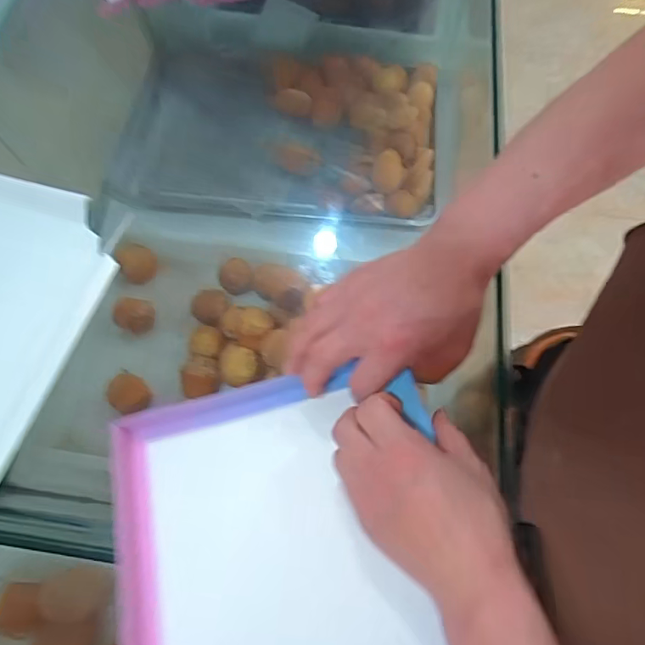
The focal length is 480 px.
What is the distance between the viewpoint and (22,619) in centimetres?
61.8

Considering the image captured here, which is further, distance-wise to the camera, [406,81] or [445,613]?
[406,81]

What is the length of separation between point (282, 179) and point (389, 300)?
645 millimetres

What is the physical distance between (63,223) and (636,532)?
0.502 meters

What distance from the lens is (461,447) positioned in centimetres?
33.6

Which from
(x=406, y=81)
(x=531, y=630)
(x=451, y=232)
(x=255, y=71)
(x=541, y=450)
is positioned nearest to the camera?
(x=531, y=630)

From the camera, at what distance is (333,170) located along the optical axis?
2.901ft

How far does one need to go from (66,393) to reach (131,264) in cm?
22.5

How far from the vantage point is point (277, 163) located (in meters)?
0.911

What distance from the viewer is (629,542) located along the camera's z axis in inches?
8.45

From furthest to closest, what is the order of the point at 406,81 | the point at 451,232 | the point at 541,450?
1. the point at 406,81
2. the point at 451,232
3. the point at 541,450

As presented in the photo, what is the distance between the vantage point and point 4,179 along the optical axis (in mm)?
474

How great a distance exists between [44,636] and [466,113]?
3.544 ft

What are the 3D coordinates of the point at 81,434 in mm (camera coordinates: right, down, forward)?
(-357, 164, 730)

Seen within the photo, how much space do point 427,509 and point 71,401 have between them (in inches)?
24.92

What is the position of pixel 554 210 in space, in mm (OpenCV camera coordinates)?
(166, -81, 333)

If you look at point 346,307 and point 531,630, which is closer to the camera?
point 531,630

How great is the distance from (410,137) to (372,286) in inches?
23.30

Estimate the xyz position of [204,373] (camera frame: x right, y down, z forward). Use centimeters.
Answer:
(-17.0, 7.2, 70.1)

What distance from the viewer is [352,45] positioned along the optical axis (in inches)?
37.96

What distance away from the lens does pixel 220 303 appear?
76.4cm

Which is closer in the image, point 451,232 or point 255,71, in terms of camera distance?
point 451,232

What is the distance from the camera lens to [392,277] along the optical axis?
1.100 feet
